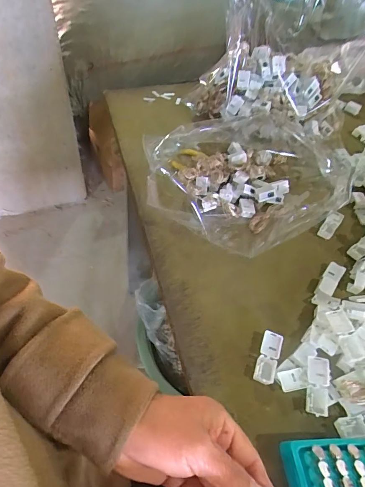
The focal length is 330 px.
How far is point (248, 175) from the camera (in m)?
0.454
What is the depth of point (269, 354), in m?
0.346
